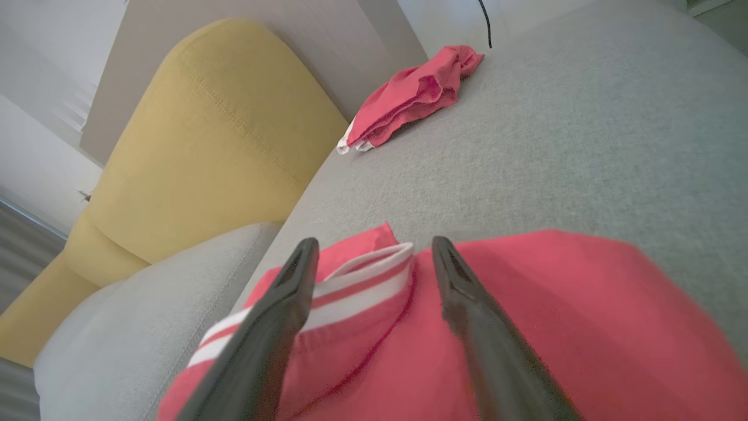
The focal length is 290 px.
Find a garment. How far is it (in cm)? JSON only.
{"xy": [422, 88], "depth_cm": 29.3}
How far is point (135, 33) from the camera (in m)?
0.748
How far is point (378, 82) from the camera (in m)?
0.704
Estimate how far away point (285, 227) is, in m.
0.383
